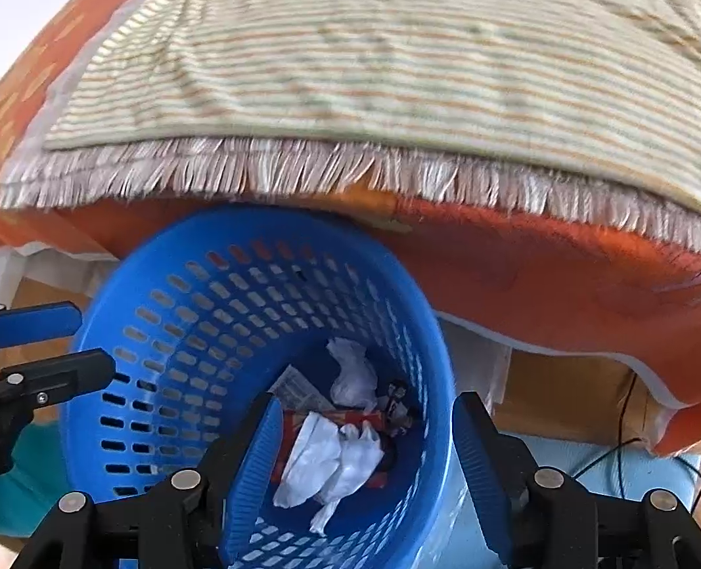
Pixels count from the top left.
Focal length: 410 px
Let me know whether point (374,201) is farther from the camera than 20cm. no
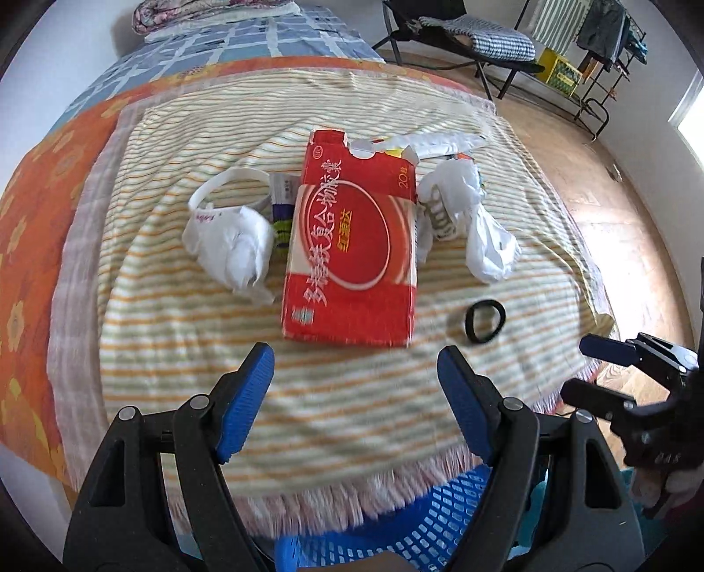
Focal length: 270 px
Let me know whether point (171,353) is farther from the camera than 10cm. yes
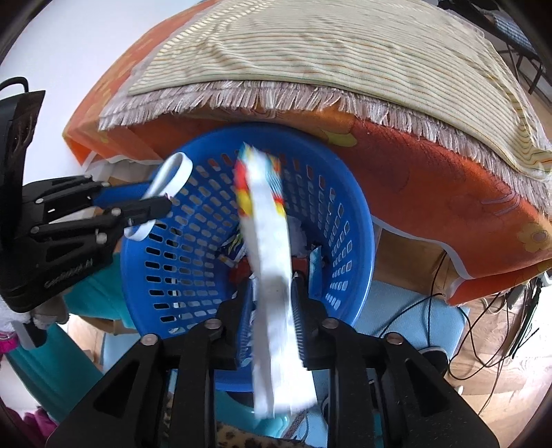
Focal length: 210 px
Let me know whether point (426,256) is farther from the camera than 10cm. yes
